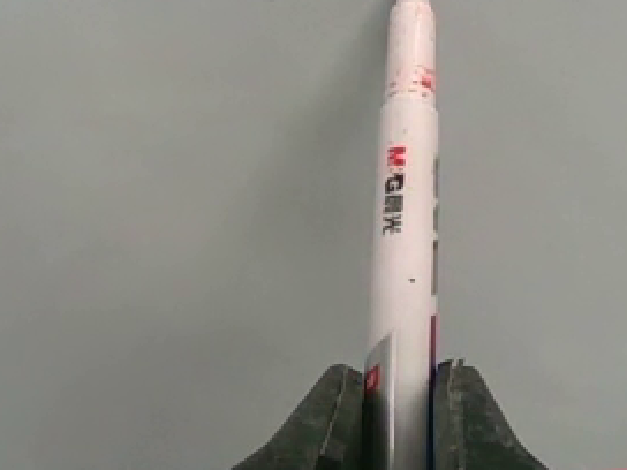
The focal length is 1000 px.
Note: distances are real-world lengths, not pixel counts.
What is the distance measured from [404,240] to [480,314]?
0.327 ft

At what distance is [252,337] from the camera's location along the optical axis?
246 mm

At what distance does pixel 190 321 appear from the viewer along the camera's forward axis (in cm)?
24.1

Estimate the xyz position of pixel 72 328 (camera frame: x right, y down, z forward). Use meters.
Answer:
(-0.054, 0.022, 0.240)

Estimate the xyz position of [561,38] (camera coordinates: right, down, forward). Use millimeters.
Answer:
(48, -38, 188)

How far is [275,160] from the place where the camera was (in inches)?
8.12

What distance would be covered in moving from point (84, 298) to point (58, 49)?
6.7 centimetres

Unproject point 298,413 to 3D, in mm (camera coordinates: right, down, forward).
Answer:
(-1, 22, 125)

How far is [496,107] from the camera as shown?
0.651ft

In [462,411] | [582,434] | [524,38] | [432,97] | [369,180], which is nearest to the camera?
[462,411]

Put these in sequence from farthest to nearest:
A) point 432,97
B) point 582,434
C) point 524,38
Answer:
point 582,434
point 524,38
point 432,97

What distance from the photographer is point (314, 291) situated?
23.5 centimetres

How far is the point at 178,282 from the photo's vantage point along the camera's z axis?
0.23 metres

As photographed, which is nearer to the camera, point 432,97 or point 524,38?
point 432,97

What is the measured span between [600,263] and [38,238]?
0.416 ft

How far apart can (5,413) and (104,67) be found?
0.367ft

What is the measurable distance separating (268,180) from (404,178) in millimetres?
57

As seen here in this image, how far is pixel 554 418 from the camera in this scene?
0.28 metres

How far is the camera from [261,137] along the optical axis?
202mm

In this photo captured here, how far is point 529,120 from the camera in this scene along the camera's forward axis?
20.2 centimetres

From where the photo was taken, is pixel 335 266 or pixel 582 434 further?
pixel 582 434

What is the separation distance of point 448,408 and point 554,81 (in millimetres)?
94

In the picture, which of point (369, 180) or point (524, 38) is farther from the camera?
point (369, 180)
